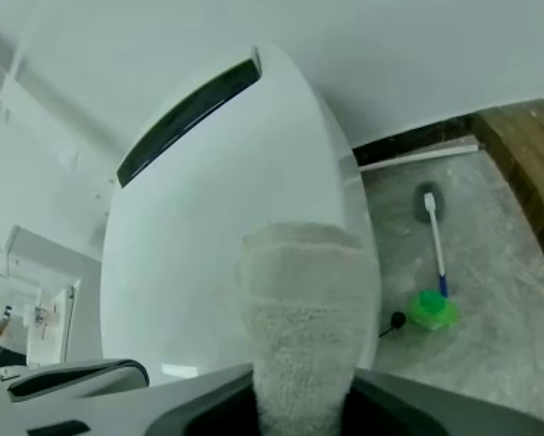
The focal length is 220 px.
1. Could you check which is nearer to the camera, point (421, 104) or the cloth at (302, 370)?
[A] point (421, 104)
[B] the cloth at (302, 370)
B
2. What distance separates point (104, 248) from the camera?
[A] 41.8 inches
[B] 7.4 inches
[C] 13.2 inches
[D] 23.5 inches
C
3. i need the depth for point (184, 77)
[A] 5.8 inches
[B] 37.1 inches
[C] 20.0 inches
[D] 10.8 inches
C
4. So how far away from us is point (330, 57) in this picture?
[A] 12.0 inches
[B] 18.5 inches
B
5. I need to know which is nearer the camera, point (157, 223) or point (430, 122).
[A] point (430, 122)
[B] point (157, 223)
B
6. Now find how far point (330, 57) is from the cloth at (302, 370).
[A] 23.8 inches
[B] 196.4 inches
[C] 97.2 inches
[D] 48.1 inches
A
